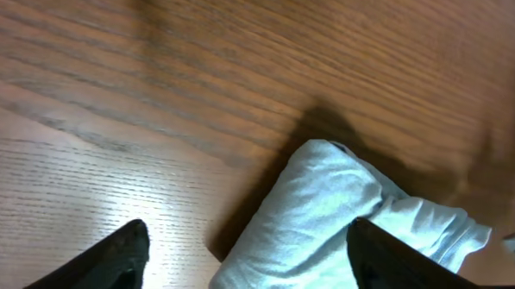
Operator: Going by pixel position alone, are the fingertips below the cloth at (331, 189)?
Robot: Yes.
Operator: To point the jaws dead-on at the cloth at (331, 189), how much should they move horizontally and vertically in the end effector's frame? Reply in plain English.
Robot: To center the cloth at (331, 189) on the tool axis, the gripper moves 5.9 cm right and 5.1 cm down.
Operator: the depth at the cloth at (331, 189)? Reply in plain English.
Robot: From the viewpoint of this photo, the cloth is 19.9 cm away.
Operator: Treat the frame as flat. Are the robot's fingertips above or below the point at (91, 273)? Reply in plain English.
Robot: In the frame, the robot's fingertips are above the point at (91, 273).
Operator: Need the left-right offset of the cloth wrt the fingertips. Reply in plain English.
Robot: The off-center distance of the cloth from the gripper centerline is 5.9 cm right.
